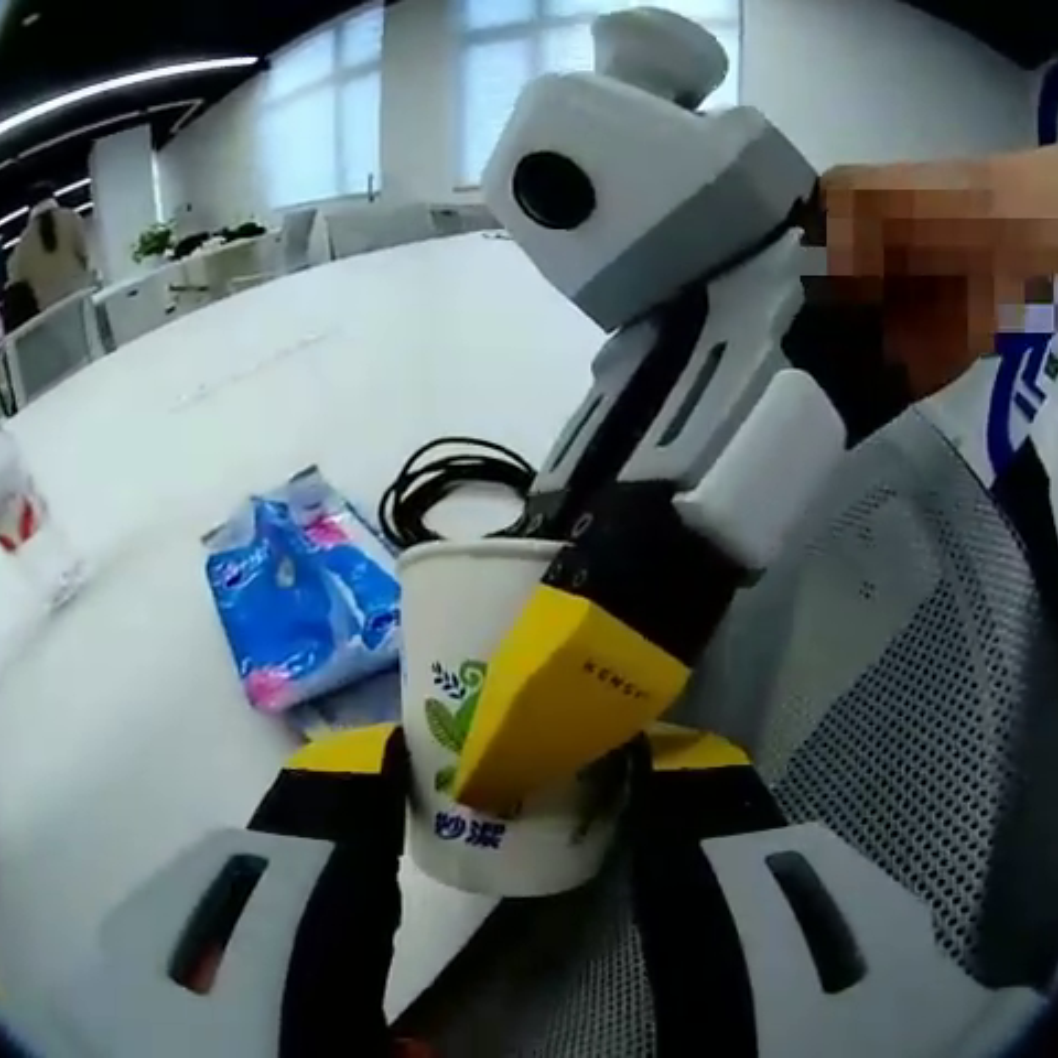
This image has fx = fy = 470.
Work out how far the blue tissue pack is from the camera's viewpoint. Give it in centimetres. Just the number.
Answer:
21.5
